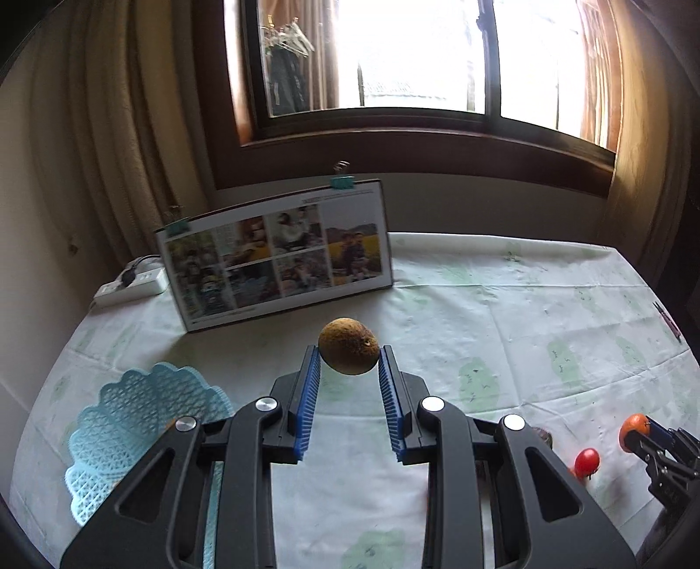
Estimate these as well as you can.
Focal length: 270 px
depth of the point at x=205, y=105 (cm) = 54
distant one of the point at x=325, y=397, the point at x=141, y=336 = point at x=141, y=336
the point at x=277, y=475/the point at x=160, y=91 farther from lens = point at x=160, y=91
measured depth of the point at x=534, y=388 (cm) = 22
